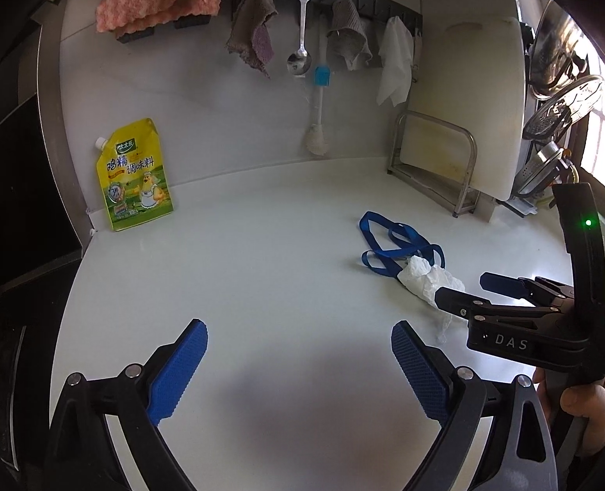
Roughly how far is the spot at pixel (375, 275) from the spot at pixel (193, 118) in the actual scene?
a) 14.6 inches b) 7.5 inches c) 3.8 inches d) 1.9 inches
a

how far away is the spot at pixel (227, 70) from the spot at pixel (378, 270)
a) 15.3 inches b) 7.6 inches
a

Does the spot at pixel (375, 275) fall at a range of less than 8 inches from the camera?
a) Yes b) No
b

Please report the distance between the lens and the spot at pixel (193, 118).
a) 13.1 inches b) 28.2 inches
a

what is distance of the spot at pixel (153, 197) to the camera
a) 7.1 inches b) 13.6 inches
b

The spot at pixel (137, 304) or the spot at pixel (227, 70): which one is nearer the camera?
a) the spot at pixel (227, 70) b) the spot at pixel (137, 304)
b

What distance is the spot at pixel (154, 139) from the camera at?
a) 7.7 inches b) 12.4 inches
b

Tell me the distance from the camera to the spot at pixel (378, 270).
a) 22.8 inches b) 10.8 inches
b

